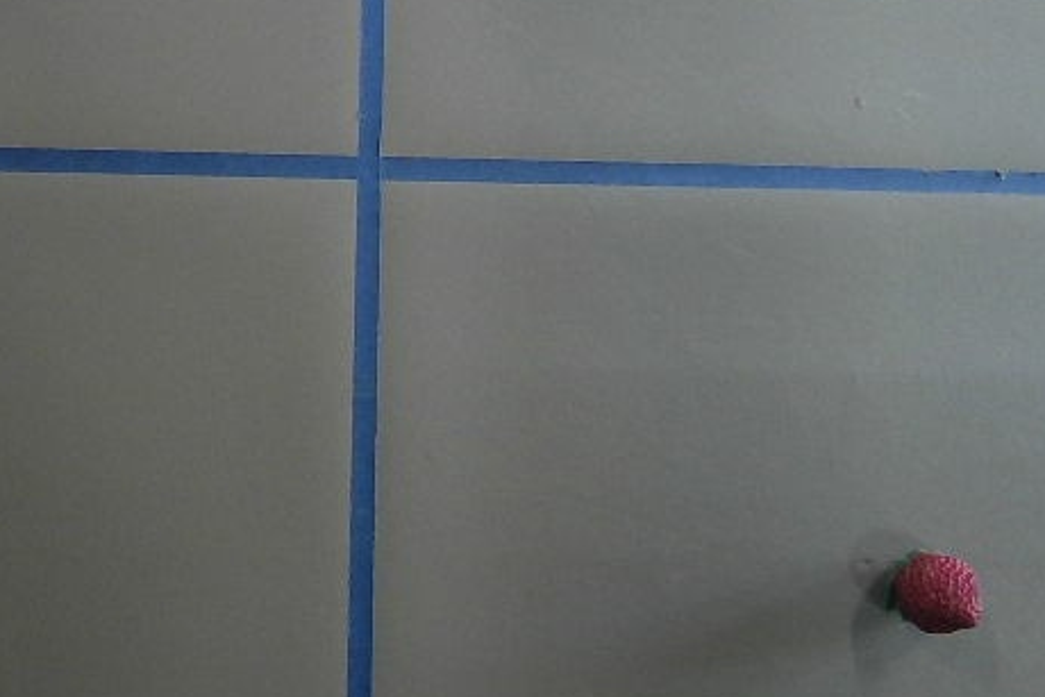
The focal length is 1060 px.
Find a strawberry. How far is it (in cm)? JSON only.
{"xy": [939, 591], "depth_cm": 40.5}
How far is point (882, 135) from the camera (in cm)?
44.6
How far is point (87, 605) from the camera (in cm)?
42.0
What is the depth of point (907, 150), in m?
0.45
